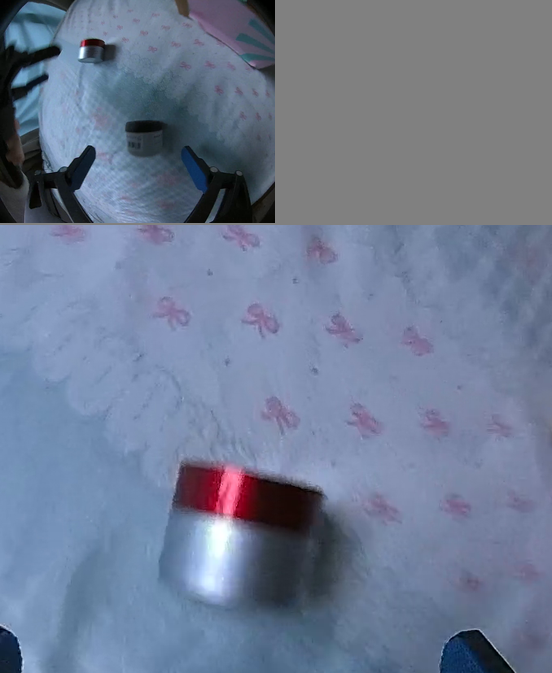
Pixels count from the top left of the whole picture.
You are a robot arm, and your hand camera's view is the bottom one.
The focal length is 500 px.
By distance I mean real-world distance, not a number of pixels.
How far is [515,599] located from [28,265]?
27.3cm

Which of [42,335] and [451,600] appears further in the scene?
[451,600]

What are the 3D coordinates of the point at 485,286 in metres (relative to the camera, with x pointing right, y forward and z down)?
(0.112, 0.241, -0.088)

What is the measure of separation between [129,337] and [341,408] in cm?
9.1

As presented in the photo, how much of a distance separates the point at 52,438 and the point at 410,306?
168mm

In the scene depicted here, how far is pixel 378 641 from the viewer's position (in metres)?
0.20

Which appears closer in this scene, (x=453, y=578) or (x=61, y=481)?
(x=61, y=481)

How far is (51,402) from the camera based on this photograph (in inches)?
7.02

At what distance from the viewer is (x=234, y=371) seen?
0.655ft

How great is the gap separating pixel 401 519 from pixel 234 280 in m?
0.12

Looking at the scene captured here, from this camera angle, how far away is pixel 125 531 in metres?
0.18

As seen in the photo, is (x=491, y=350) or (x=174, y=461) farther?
(x=491, y=350)

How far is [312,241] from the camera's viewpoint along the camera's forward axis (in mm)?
216

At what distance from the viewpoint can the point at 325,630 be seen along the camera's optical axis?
19.7 cm

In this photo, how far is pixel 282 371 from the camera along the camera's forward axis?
20.5 cm

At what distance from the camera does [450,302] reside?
0.23 metres

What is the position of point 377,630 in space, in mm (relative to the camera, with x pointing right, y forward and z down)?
(45, 203, 77)
